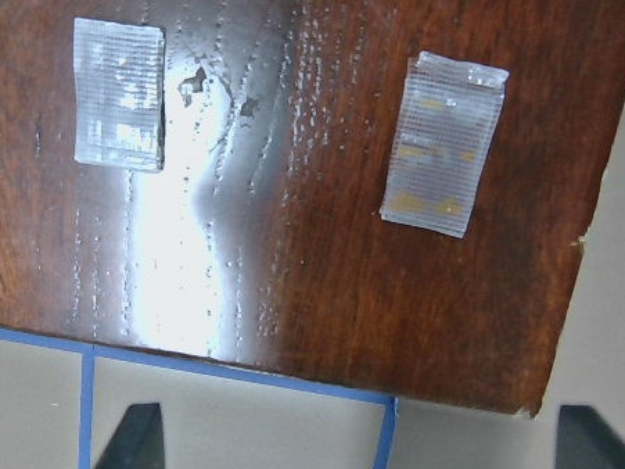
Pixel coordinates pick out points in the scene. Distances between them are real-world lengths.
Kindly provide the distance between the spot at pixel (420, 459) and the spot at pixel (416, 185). 33.6 cm
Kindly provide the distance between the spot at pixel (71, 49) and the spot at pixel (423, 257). 14.5 cm
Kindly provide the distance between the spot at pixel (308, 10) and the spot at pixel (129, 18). 6.2 cm
